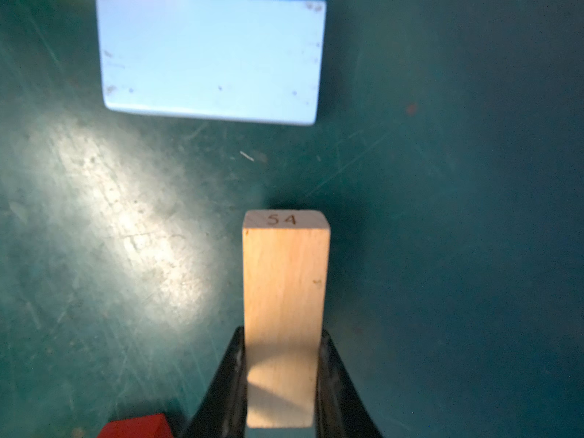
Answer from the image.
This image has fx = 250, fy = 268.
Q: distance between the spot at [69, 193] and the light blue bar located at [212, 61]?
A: Around 2.9 inches.
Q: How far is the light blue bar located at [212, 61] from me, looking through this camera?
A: Around 2.5 inches.
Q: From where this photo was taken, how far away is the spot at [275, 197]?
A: Around 3.5 inches.
